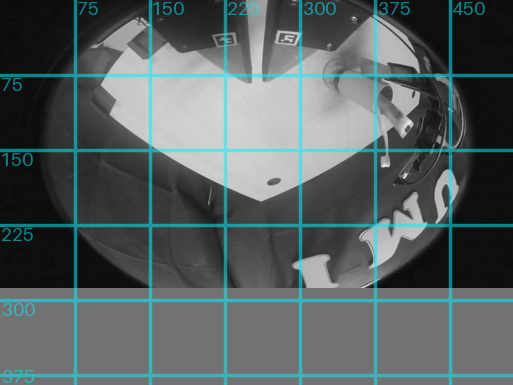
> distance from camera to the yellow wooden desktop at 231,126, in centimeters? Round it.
About 29 cm.
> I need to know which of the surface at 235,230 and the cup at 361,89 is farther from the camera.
The surface at 235,230.
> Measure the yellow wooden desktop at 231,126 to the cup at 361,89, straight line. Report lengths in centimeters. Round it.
About 26 cm.
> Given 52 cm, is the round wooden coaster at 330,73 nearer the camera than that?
Yep.
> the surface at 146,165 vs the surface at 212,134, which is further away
The surface at 146,165.
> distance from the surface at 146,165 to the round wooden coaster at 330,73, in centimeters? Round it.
About 62 cm.
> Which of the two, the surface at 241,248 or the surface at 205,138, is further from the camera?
The surface at 241,248.
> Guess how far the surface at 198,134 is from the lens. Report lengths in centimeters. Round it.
About 28 cm.
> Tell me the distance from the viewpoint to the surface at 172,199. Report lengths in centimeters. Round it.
About 41 cm.
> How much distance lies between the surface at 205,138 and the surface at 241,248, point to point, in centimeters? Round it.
About 57 cm.
